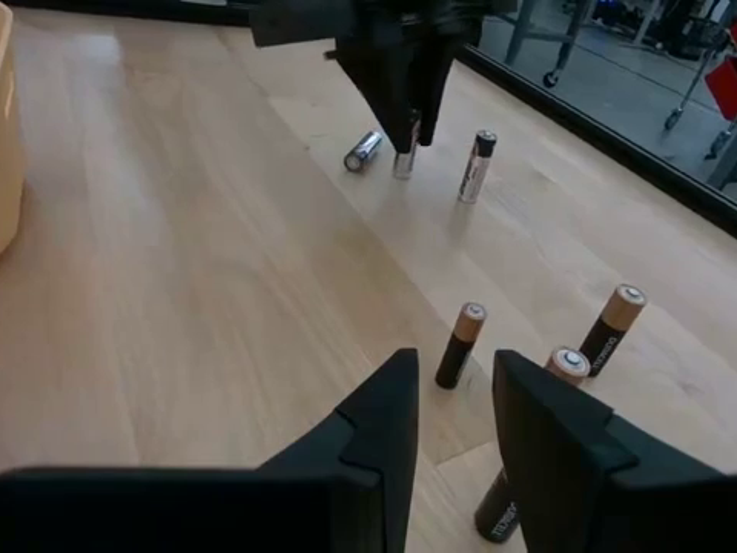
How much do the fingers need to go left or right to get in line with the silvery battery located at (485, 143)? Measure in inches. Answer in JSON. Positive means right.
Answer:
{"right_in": 1.4}
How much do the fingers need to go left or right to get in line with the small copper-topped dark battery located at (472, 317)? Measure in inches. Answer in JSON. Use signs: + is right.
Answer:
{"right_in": 0.4}
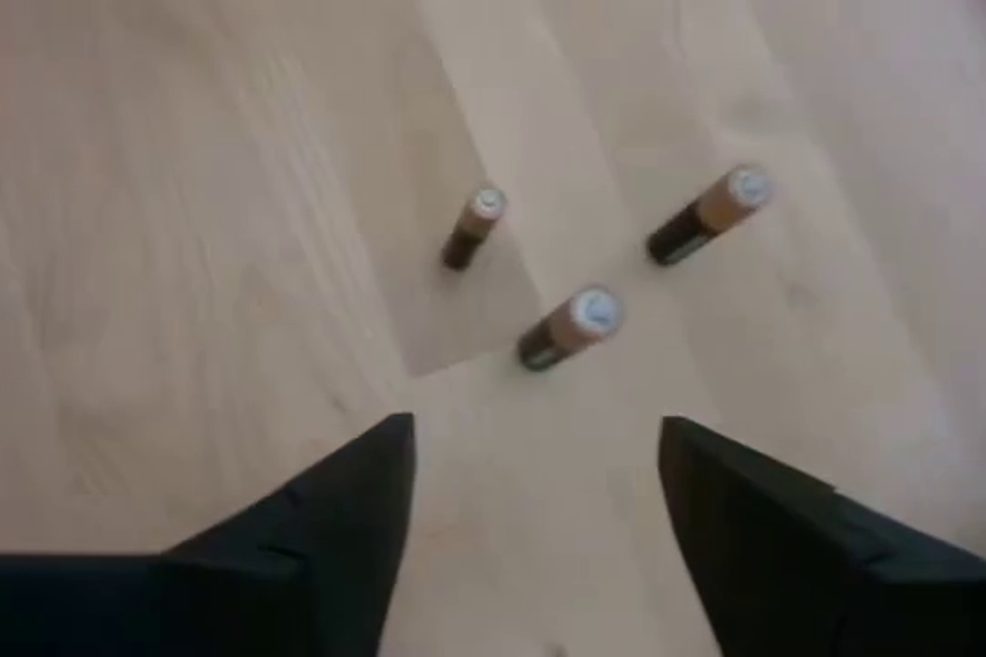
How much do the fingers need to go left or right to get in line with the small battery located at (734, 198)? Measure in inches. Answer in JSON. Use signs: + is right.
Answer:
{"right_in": 2.2}
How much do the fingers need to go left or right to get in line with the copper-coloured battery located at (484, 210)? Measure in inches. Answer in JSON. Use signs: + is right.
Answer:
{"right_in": -0.4}
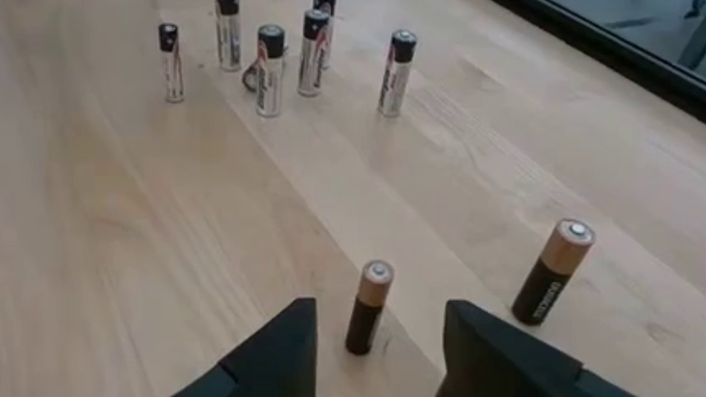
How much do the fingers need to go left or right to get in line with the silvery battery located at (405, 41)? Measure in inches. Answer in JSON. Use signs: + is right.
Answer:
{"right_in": 1.0}
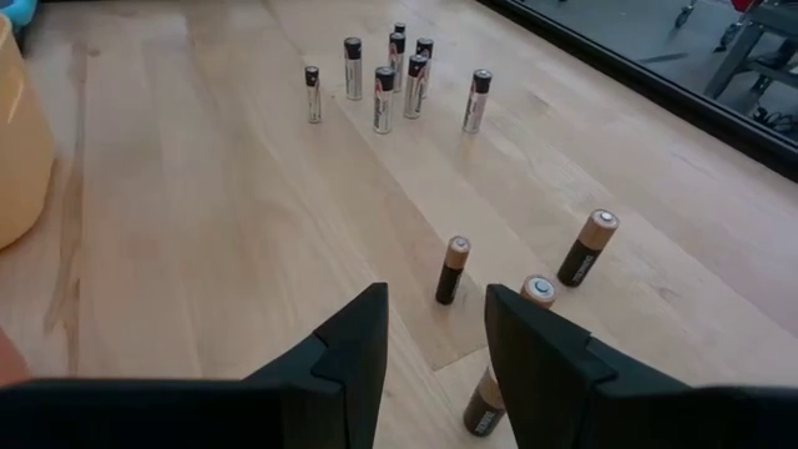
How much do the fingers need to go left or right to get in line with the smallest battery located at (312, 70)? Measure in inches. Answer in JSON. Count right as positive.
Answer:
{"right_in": -3.0}
